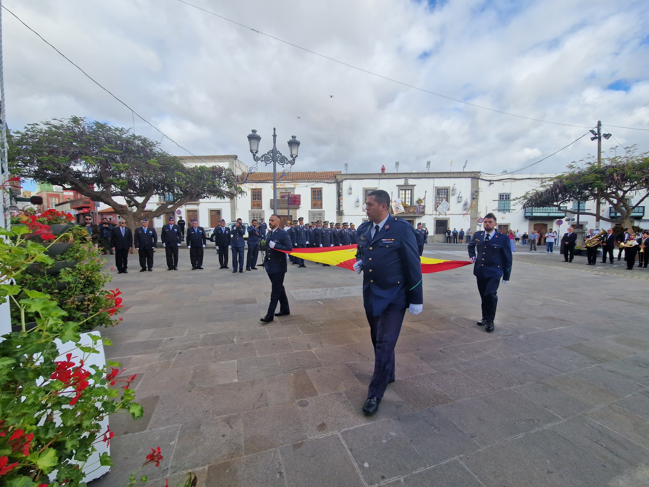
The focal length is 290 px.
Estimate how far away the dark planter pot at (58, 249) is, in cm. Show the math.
Edges: (46, 248), (72, 245)
True span ≈ 27.4 cm
Apparent span = √((72 - 46)² + (248 - 245)²) = 26 px
Depth = focal length · true span / apparent span = 290 · 27.4 / 26 = 305.6 cm
